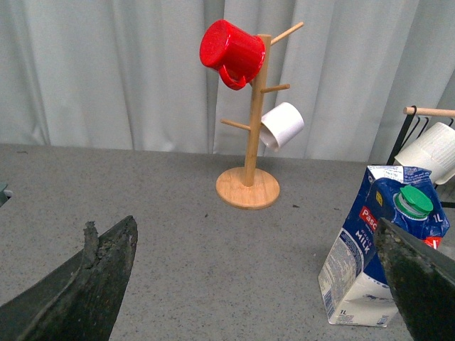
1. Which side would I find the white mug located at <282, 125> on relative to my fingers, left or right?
right
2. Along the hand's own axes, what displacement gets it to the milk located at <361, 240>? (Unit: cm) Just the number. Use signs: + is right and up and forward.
14.1, -15.5, 15.8
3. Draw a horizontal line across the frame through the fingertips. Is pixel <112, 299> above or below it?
Below.
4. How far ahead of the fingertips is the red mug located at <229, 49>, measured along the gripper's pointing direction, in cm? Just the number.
32.2
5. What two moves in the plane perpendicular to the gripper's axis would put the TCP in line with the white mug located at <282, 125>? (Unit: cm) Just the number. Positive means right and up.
8.7, -10.6
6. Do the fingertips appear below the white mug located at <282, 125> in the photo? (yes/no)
Yes.
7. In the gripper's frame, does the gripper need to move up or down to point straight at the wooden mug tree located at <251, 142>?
down
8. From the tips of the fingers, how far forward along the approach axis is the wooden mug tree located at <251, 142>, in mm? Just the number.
391
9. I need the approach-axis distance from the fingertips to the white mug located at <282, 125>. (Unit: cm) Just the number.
39.2
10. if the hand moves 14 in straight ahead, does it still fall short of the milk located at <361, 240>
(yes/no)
No.
